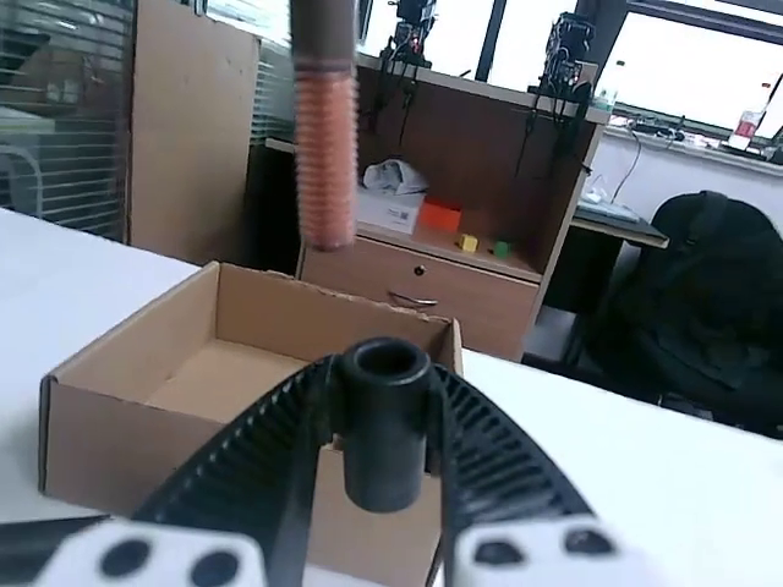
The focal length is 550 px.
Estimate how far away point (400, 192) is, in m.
1.143
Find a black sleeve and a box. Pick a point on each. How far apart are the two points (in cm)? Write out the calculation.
Black sleeve: at (382, 446), depth ≈ 11.8 cm
Box: at (258, 323), depth ≈ 32.6 cm
Gap in the image plane ≈ 7.6 cm
Depth gap = 32.6 − 11.8 = 20.8 cm
Total distance = √(gap in the image plane² + depth gap²) = √(7.6² + 20.8²) = 22.1 cm
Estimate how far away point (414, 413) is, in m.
0.117
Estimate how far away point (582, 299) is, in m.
1.537
